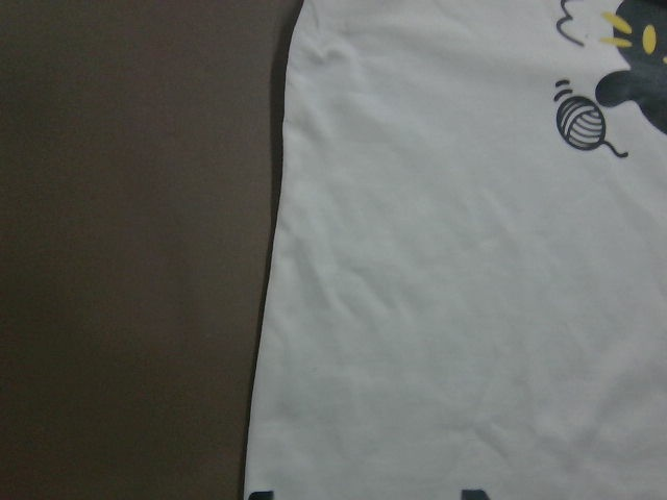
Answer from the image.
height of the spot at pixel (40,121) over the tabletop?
0.0 centimeters.

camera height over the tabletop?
19.2 centimeters.

